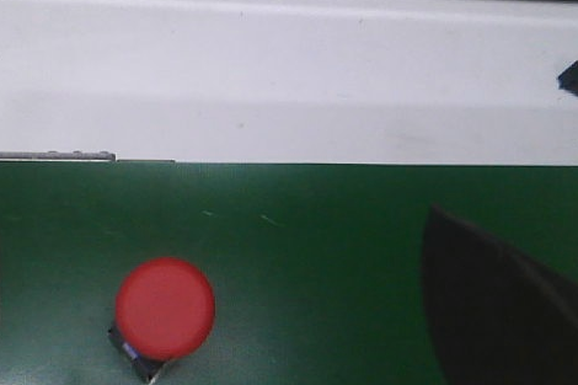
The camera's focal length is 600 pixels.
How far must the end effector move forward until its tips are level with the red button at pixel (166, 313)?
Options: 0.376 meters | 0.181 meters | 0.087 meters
0.087 meters
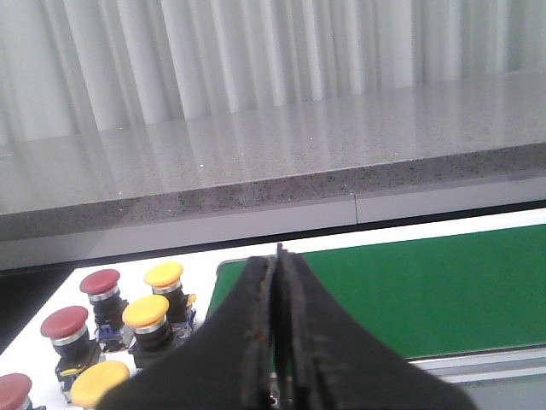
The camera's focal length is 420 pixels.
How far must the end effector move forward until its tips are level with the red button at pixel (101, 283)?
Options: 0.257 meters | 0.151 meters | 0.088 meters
0.257 meters
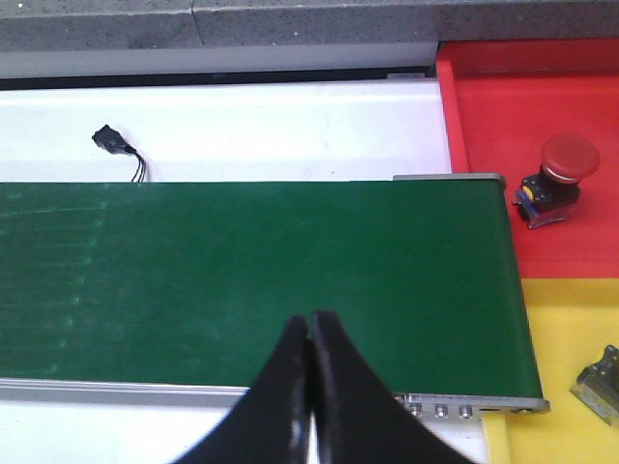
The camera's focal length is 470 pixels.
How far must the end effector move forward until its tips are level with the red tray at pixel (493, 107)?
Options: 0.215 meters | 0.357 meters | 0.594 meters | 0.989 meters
0.357 meters
